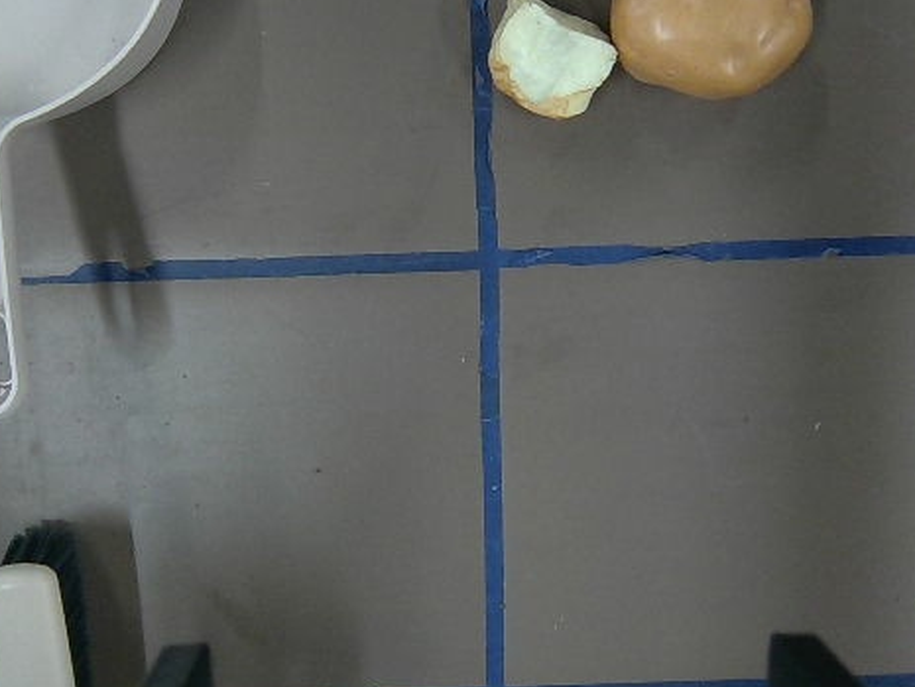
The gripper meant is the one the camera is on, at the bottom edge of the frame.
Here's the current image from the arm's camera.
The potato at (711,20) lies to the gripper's right.
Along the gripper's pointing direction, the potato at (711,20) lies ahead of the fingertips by 0.284 metres.
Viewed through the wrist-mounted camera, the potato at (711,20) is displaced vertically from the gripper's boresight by 0.171 metres up.
